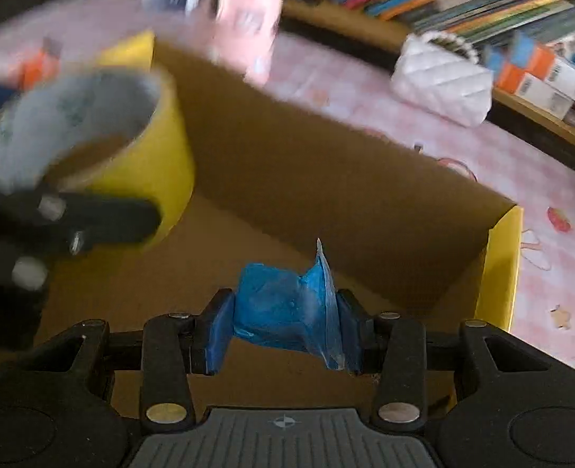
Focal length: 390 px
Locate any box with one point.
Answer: (349,169)
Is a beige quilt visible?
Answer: Nope
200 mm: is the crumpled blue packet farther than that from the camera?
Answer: Nope
